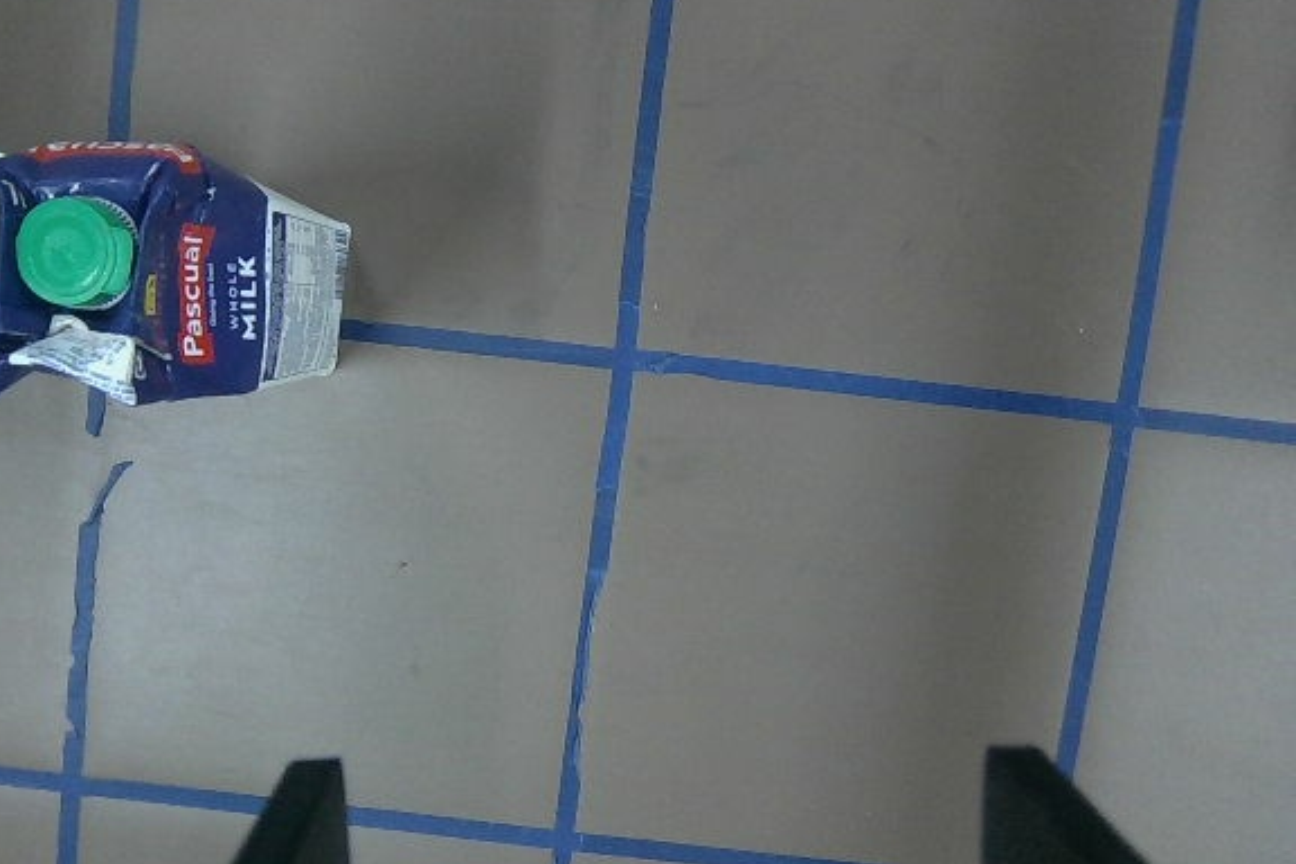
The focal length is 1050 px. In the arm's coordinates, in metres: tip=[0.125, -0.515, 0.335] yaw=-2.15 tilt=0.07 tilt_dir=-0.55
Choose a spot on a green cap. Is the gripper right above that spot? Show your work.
Green cap: at (73, 239)
Going straight down, the gripper lands at: (615, 498)
Offset right in the image ≈ -0.154 m
Offset up in the image ≈ 0.102 m
Image right, in the arm's axes = (cos(yaw), sin(yaw)) = (cos(-2.15), sin(-2.15)) = (-0.547, -0.837)
Image up, in the arm's axes = (-sin(yaw), cos(yaw)) = (0.837, -0.547)
Move = offset right × image right + offset up × image up = -0.154 × (-0.547, -0.837) + 0.102 × (0.837, -0.547) = (0.170, 0.073) m
Target = tip + move = (0.125, -0.515) + (0.170, 0.073) = (0.295, -0.442) m
Distance to move = √(0.170² + 0.073²) = 0.185 m
Lined up (within 0.02 m)? 0.185 ≥ 0.02, so no
